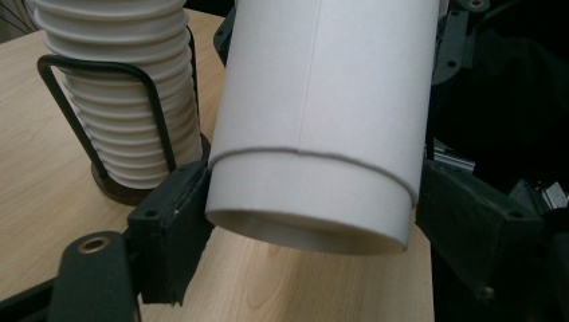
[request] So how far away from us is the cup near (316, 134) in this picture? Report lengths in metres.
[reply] 0.060 m
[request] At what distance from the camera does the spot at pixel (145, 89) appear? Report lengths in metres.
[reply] 0.187 m
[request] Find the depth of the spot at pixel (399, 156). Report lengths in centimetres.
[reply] 6.4 cm
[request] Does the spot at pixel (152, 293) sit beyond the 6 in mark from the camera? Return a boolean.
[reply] false
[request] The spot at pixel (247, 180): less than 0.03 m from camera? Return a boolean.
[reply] false
